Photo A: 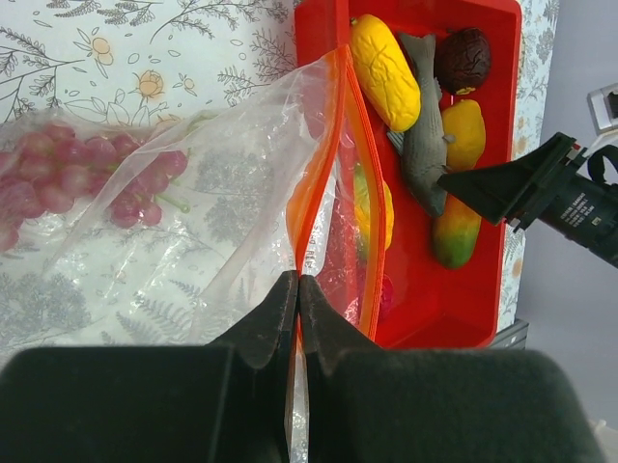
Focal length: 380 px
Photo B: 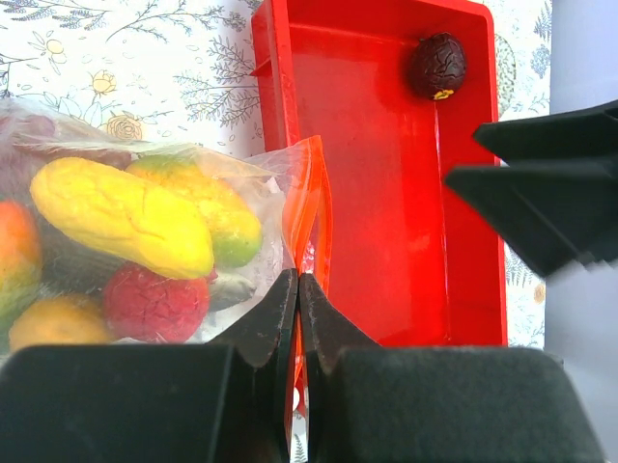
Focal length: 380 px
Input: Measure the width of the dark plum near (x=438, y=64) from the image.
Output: Roughly 6.4 cm.
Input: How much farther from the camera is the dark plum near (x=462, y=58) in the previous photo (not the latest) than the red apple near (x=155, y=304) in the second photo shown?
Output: 19.8 cm.
